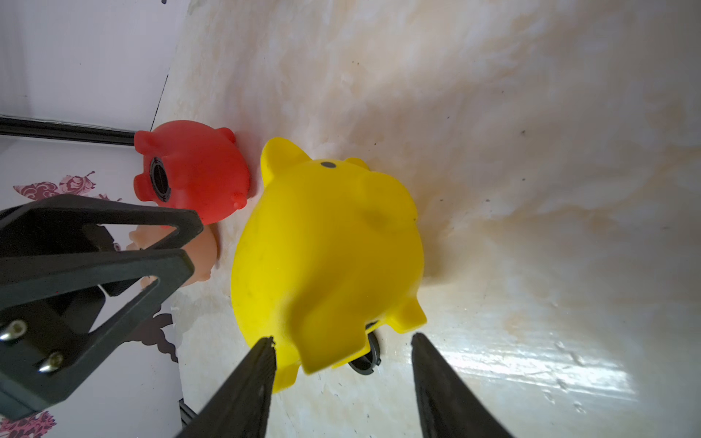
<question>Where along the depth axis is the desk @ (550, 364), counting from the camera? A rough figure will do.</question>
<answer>120 millimeters</answer>
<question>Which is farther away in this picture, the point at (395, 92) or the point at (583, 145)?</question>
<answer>the point at (395, 92)</answer>
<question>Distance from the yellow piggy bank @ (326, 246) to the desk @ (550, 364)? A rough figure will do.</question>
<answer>124 millimeters</answer>
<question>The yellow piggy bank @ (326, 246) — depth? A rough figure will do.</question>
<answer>99 millimeters</answer>
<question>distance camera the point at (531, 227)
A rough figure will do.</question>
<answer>122 millimeters</answer>
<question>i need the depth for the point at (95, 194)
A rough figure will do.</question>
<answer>674 millimeters</answer>
